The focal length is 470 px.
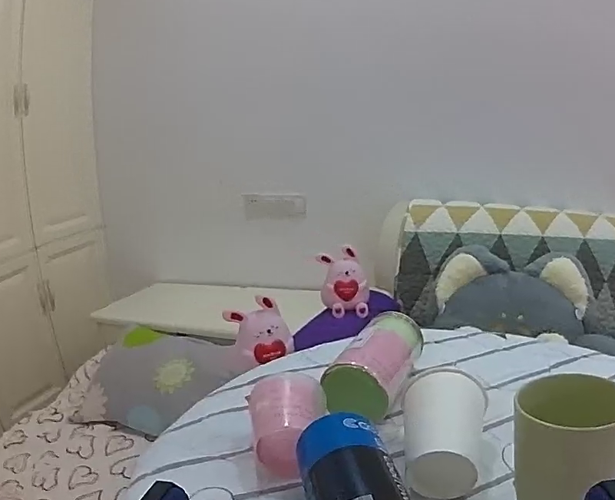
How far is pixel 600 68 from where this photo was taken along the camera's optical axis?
1039 millimetres

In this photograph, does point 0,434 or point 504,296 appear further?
point 0,434

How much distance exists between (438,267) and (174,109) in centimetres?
119.0

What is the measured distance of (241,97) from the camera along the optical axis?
5.233ft

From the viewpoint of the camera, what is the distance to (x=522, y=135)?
1.192m

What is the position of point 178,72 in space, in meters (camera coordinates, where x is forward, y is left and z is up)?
(1.700, 0.508, 0.697)

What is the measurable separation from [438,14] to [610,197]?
28.05 inches

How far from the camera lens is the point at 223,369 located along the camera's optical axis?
1158mm

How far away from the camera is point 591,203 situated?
1.133 m

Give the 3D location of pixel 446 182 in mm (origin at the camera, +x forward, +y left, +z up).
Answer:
(1329, -394, 205)

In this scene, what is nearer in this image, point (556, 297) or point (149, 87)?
point (556, 297)

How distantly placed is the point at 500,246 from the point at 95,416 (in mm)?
1204

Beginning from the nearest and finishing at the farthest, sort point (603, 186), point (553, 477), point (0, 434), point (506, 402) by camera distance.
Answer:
point (553, 477) → point (506, 402) → point (603, 186) → point (0, 434)

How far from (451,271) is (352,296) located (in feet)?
0.802

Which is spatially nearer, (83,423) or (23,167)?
(83,423)

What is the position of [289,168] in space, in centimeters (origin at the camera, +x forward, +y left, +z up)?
(156.7, 6.5, 27.2)

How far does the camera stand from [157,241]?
1932mm

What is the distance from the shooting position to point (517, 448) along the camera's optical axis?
0.244 metres

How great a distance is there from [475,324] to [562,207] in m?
0.479

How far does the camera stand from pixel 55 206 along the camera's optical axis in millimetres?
1837

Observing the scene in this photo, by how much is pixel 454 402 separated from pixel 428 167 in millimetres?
1106

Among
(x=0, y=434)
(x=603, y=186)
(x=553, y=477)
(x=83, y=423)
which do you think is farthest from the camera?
(x=0, y=434)

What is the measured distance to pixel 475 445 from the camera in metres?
0.295
